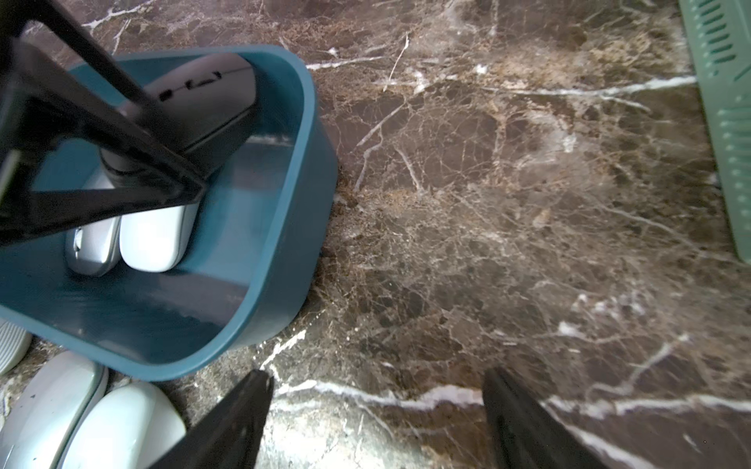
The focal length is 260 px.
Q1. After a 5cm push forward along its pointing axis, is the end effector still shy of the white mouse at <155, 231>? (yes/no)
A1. yes

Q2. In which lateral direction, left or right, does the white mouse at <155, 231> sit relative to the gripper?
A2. Hmm, left.

